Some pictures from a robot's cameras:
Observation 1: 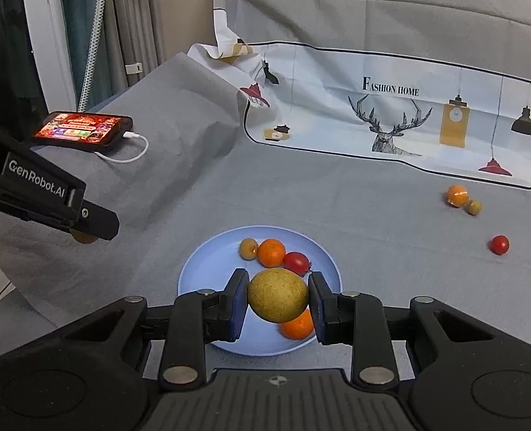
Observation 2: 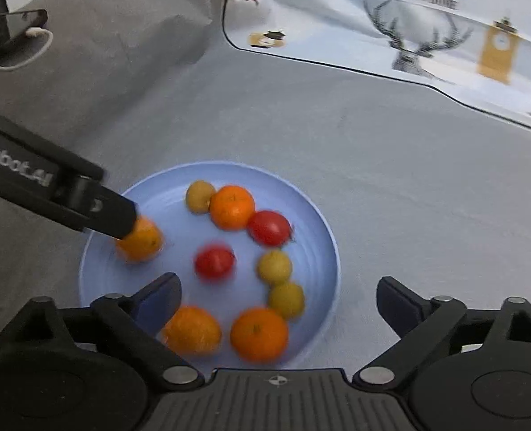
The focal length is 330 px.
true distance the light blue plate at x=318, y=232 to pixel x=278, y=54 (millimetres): 333
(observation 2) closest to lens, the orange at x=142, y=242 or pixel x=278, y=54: orange at x=142, y=242
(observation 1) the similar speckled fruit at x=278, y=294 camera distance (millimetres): 126
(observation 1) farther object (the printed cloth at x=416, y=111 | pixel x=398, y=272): printed cloth at x=416, y=111
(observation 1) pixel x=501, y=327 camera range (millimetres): 333
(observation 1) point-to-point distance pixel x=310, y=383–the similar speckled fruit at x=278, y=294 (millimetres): 69
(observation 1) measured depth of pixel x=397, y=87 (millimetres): 636
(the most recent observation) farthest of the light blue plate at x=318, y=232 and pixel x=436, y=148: pixel x=436, y=148
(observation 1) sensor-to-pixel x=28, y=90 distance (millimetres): 1498
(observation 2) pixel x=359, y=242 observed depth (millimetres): 276
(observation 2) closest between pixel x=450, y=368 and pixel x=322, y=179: pixel x=450, y=368
